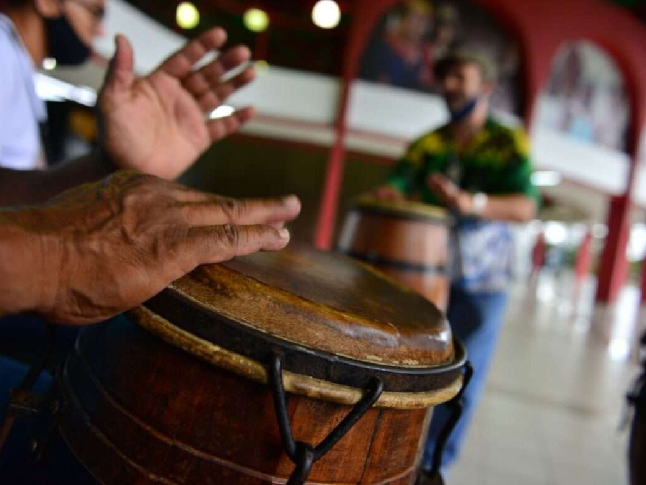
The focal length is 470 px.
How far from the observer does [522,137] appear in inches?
79.7

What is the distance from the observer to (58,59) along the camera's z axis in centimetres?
175

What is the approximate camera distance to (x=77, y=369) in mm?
627

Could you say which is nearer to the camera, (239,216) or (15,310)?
(15,310)

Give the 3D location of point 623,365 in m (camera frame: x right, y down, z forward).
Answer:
(3.11, 1.27, 4.91)

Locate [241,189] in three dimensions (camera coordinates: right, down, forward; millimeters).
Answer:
(-2190, -1410, 12612)

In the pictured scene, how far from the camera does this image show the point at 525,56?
32.1ft

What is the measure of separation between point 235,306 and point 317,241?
30.3 feet

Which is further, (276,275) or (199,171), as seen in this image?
(199,171)

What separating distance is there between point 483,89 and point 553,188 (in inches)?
503

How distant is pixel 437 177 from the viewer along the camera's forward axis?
1.71 metres

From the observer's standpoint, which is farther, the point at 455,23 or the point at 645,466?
the point at 455,23

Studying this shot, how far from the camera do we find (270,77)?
920 centimetres

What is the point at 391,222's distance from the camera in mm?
1788

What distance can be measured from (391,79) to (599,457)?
26.0 feet

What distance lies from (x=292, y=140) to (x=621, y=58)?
817 centimetres

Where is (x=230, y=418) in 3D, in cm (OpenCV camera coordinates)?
(-10, 20, 53)

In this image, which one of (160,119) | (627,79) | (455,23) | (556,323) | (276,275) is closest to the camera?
(276,275)

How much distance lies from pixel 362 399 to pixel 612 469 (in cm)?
261

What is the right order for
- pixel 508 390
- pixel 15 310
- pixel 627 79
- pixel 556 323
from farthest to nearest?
pixel 627 79
pixel 556 323
pixel 508 390
pixel 15 310

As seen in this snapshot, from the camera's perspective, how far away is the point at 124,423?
54 centimetres

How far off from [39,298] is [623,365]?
5721mm

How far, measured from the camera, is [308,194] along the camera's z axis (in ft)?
40.1
